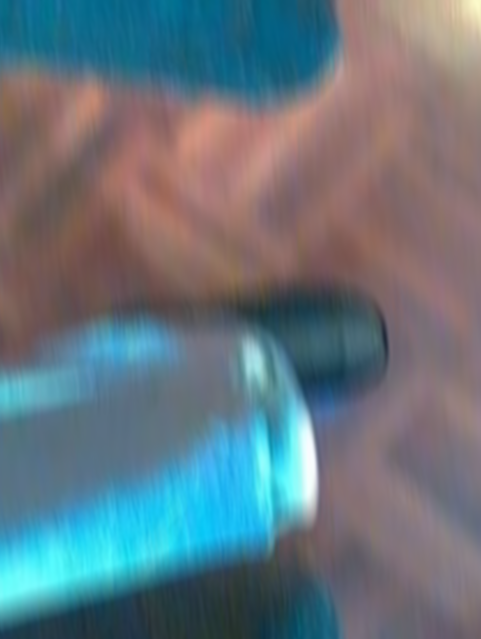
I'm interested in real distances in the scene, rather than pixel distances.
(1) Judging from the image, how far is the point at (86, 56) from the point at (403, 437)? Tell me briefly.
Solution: roughly 58.1cm
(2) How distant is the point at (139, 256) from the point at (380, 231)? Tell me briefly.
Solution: Estimated: 16.8cm.
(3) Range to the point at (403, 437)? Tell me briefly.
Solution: 63.3cm, roughly.
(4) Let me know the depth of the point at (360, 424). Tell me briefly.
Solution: Roughly 63.8cm from the viewpoint.
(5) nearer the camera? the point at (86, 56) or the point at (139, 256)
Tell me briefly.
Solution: The point at (86, 56) is closer to the camera.
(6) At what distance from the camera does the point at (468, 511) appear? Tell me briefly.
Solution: It's roughly 62.8cm from the lens.
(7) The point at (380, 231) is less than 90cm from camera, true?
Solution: Yes
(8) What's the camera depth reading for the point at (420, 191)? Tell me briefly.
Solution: Somewhere near 62.0cm.
